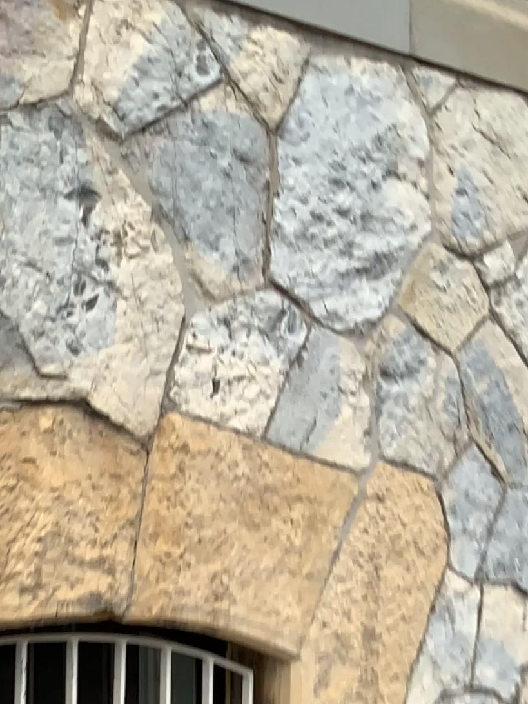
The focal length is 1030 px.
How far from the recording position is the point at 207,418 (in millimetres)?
2018

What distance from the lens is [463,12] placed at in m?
2.58

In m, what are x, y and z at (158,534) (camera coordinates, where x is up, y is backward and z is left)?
(-0.35, -1.93, 0.20)

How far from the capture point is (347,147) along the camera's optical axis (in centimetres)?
229

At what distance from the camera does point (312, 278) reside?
2.20 meters

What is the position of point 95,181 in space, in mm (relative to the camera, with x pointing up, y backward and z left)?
(311, -1895, 308)

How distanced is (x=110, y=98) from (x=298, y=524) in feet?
3.04

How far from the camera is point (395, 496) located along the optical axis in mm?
2315

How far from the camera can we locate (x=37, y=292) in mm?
1803

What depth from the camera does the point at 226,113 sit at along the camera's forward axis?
6.86 ft

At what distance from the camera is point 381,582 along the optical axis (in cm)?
228

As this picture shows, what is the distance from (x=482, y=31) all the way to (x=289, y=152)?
0.74m

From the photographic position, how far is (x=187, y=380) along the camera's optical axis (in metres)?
2.00

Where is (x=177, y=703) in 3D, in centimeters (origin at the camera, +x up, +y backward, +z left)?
(-73, -207, 18)
